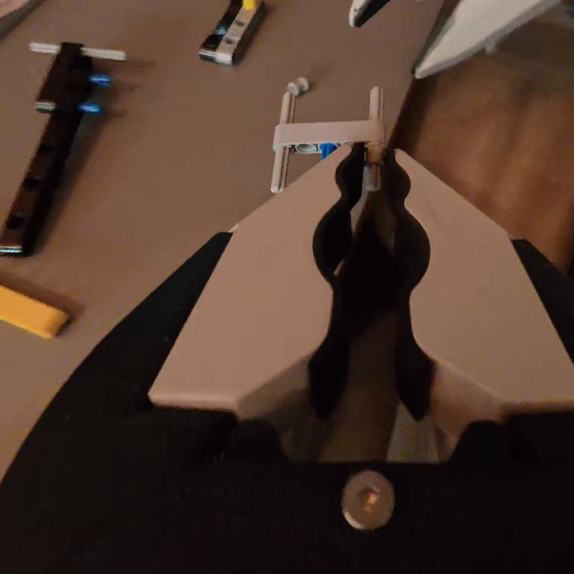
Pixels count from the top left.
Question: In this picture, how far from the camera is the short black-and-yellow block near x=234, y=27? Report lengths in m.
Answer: 0.224

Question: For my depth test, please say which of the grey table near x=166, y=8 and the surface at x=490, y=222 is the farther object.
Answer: grey table near x=166, y=8

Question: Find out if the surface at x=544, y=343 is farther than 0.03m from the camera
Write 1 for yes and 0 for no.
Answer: 1

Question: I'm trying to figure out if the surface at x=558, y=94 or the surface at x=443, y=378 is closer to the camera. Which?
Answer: surface at x=443, y=378

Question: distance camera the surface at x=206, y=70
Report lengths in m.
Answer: 0.221

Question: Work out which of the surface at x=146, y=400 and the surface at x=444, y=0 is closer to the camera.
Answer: surface at x=146, y=400

